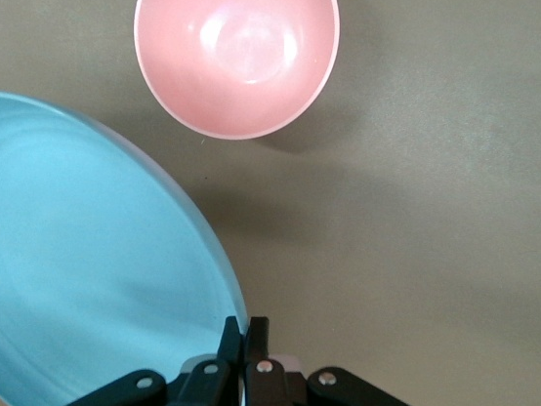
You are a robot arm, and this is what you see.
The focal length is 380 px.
Input: Between point (354, 388) and point (421, 152), which is further from where the shot was taken?
Output: Point (421, 152), it's more distant.
Input: distance camera point (306, 204)
Output: I'd estimate 0.313 meters.
Input: For this image, determine the depth of point (523, 310).
Output: It's 0.305 meters away.
Input: Estimate the real-world distance between point (415, 52) and point (523, 310).
Output: It's about 0.225 meters.
Input: How far off is point (415, 52) from whoever took this picture?
Output: It's about 0.277 meters away.
Input: In this picture, how far from the camera is point (499, 131)?
Output: Its depth is about 0.279 meters.
Input: Give me the range from the camera to point (508, 351).
Output: I'd say 0.314 meters.
